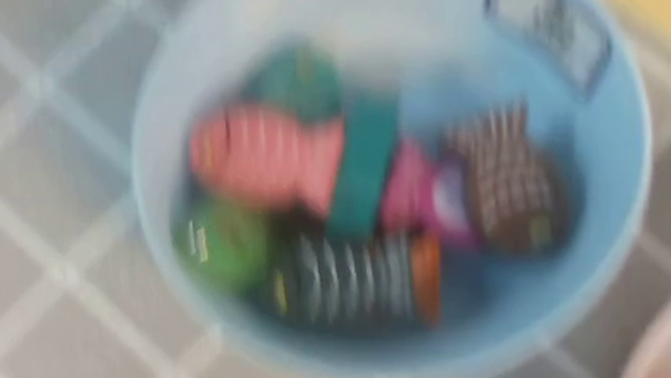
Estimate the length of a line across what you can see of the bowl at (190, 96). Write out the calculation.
Physical size: about 11.8 cm
Edge pixels: (132, 154), (649, 154)
Size in the image = 649 - 132 = 517 px
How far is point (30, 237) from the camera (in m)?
0.28
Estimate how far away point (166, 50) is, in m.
0.23
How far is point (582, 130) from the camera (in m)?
0.24
